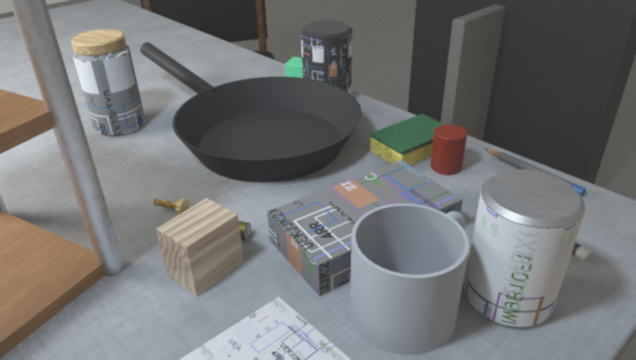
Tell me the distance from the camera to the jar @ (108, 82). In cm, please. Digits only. 67.2
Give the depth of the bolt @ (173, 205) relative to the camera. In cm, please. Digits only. 55.9
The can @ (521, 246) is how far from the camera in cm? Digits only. 37.8
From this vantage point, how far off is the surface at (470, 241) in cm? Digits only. 51.6
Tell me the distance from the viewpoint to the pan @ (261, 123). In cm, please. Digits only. 73.4
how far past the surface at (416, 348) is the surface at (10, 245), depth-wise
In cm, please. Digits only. 10.5
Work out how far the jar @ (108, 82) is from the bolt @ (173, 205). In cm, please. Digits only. 22.2
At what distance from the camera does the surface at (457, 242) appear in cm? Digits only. 41.0
